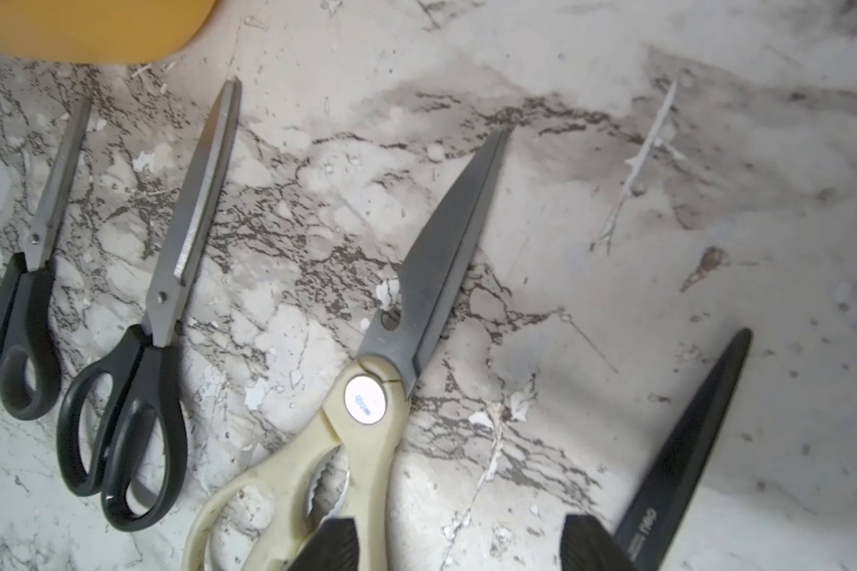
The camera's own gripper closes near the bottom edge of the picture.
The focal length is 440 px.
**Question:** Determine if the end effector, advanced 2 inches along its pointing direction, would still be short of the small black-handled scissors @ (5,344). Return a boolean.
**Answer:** True

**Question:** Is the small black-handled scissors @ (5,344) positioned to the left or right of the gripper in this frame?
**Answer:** left

